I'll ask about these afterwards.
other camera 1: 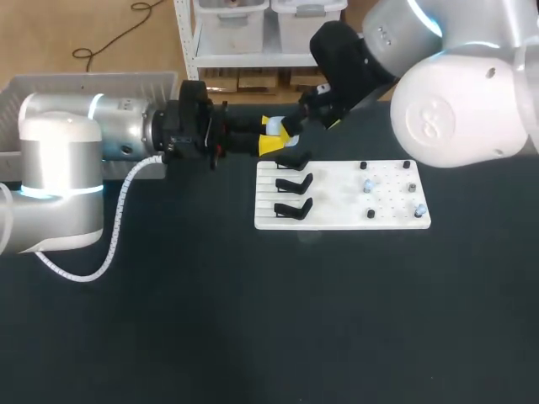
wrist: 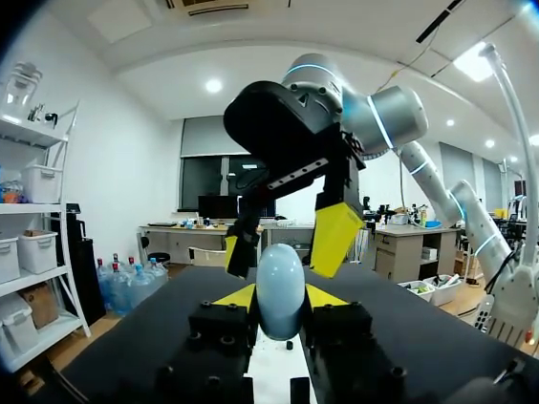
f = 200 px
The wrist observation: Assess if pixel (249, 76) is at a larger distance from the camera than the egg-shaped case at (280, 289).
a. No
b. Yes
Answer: b
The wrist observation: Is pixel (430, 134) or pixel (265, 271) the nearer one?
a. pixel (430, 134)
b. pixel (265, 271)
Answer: b
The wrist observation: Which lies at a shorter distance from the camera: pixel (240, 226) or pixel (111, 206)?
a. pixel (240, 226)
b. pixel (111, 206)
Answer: a
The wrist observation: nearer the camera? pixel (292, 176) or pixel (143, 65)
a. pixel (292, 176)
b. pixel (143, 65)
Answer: a
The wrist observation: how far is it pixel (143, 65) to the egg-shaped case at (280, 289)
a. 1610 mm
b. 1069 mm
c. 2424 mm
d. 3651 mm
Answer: c
